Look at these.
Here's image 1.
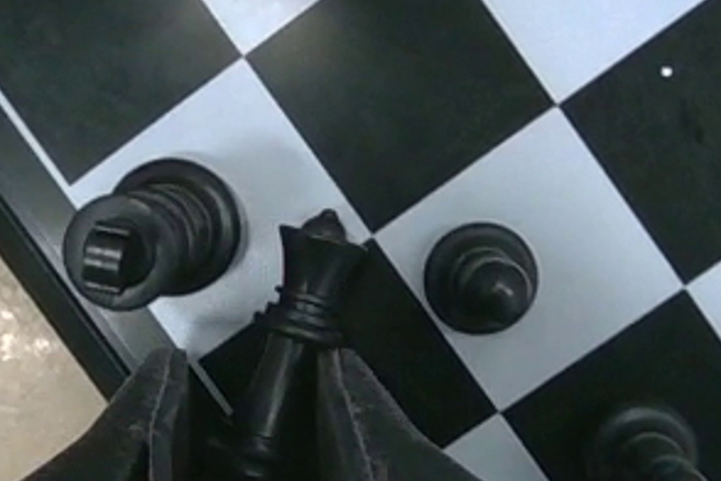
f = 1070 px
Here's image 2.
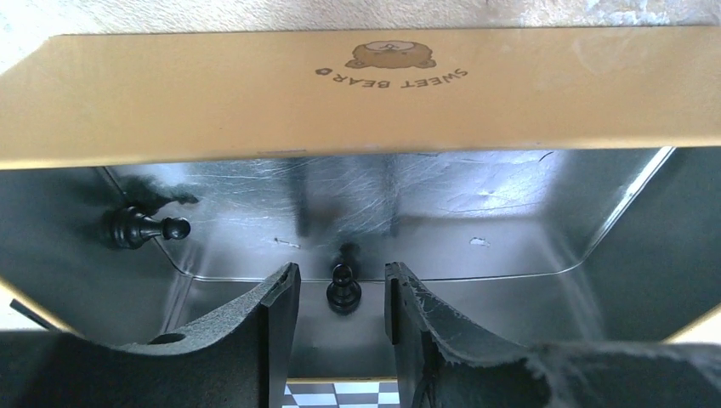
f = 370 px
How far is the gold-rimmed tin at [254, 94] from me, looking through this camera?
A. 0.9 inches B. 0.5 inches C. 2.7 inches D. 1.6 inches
C

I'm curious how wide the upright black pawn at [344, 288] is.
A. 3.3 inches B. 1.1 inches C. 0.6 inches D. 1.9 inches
C

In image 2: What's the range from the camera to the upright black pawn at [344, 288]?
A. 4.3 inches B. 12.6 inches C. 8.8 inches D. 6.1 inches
D

